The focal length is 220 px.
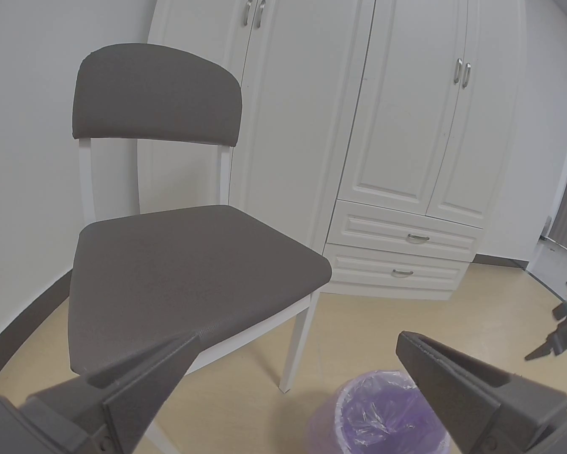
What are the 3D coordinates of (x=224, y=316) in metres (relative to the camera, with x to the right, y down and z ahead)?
(-0.067, 0.100, 0.234)

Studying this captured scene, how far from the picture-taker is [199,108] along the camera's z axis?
1.486 feet

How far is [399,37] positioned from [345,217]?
710 millimetres

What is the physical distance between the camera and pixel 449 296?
0.98 m

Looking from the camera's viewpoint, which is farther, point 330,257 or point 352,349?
point 330,257

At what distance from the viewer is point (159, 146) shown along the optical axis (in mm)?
736

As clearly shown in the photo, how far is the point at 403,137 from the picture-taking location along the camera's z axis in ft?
2.30

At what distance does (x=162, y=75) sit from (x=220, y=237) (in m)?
0.36

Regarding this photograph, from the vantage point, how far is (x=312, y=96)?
2.187 ft

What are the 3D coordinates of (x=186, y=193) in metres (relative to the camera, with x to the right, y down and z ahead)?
(-0.374, -0.129, 0.808)

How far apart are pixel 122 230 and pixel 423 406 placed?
68.7cm

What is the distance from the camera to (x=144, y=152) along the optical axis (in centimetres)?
74.4

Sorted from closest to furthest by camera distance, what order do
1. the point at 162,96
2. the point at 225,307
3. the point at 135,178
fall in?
1. the point at 225,307
2. the point at 162,96
3. the point at 135,178

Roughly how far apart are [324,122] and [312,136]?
0.197ft

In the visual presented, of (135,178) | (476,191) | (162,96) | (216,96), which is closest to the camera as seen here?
(162,96)

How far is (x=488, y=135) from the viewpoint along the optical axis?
0.66 m

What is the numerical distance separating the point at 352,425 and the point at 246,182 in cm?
77.6

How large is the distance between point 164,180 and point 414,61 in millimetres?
1034

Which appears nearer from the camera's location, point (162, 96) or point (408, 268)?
point (162, 96)

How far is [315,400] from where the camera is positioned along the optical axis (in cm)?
51.2

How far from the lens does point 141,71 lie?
0.34 metres

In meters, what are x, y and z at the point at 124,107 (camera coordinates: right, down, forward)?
(-0.314, -0.233, 0.342)

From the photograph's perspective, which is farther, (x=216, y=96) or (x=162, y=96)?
(x=216, y=96)
